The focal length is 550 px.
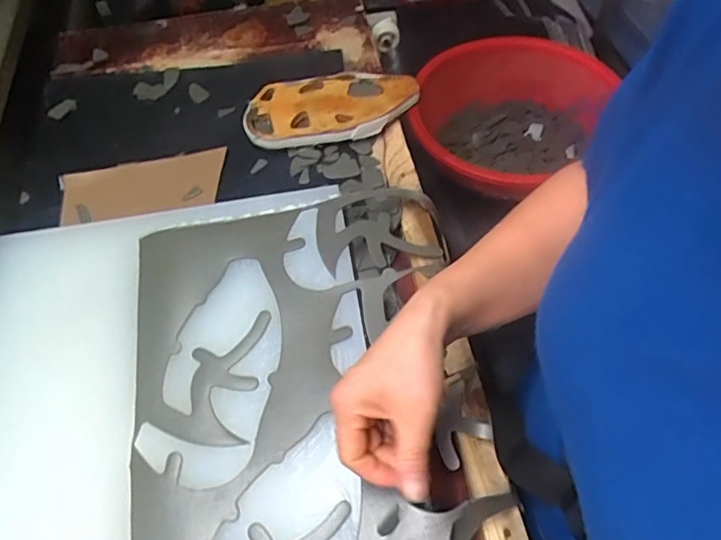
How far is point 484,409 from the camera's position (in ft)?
1.548

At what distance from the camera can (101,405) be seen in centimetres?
50.4

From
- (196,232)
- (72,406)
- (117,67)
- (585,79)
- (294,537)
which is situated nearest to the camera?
(294,537)

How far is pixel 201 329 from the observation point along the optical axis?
1.629 feet

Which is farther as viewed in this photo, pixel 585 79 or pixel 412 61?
pixel 412 61

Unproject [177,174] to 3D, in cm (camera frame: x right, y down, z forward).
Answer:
(-21.7, -11.4, 65.1)

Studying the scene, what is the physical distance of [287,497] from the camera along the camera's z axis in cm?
41.7

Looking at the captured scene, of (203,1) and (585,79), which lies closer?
(585,79)

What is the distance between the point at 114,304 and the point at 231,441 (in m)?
0.205

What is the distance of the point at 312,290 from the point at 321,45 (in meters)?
0.432

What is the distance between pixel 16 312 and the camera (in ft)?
1.684

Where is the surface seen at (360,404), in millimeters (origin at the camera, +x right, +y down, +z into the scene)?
(0, 87, 356)

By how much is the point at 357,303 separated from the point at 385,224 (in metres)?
0.100

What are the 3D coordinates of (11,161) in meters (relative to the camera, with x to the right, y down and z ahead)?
(-0.392, -0.122, 0.616)

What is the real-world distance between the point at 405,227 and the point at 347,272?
0.098 metres

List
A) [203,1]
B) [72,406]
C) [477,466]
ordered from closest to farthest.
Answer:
[477,466] → [72,406] → [203,1]

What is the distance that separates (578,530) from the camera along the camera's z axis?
35.0 cm

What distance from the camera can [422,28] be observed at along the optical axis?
4.436 feet

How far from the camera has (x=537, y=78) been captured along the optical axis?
1.091 meters

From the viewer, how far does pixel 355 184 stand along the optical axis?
63.9 centimetres

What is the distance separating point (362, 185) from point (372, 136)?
73mm

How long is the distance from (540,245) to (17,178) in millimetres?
574

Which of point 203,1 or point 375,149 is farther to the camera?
point 203,1
